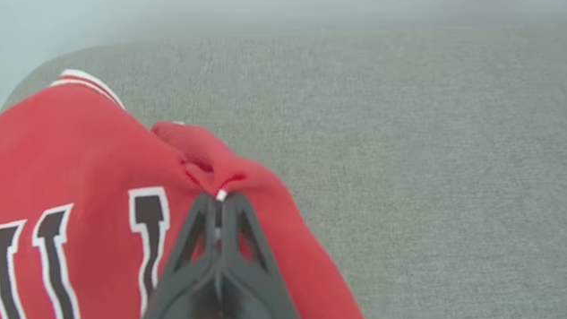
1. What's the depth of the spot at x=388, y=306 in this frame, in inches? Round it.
10
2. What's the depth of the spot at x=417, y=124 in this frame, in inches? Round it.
12
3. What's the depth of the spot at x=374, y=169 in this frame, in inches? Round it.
11
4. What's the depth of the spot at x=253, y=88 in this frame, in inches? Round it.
13
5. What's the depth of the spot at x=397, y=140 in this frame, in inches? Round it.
12
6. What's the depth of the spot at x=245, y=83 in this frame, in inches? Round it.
13
